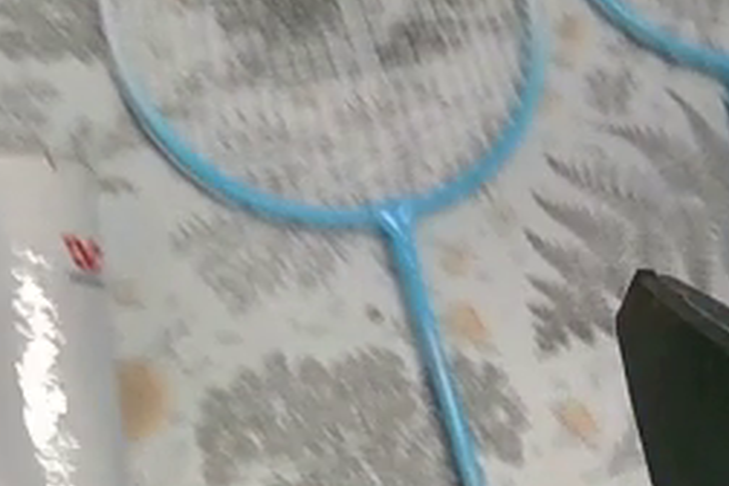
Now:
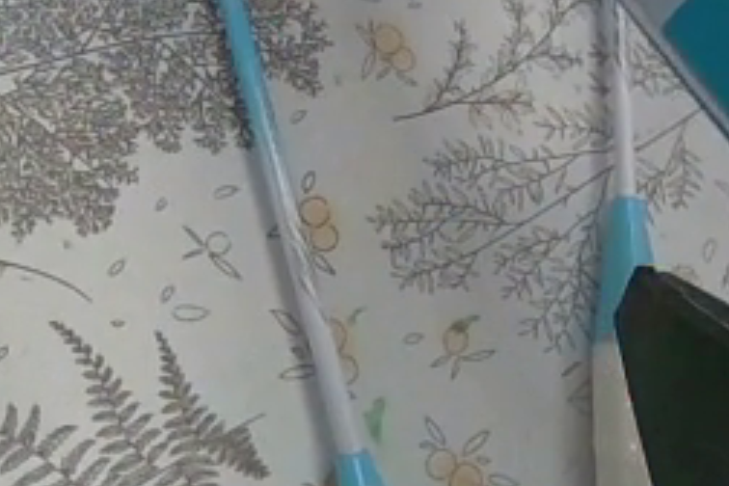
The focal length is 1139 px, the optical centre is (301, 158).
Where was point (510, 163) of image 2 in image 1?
out of view
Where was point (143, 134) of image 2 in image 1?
out of view
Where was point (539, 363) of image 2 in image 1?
out of view
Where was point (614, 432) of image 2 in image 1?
out of view
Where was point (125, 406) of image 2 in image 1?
out of view
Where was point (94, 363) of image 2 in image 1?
out of view
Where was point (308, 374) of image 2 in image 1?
out of view
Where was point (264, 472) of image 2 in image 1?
out of view
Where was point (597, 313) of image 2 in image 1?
out of view
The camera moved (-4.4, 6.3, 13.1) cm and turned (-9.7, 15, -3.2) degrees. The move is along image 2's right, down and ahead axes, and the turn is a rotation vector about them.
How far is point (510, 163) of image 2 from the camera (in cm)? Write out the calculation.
Same point in image 1: out of view, so can't triangulate
Estimated depth ~ 36.1 cm
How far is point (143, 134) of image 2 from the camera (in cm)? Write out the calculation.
Same point in image 1: out of view, so can't triangulate
Estimated depth ~ 31.3 cm
